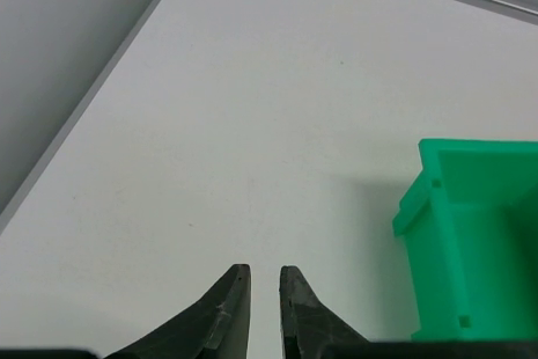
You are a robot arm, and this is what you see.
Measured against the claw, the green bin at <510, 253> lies right.
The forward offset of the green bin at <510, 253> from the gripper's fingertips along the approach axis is 4.9 in.
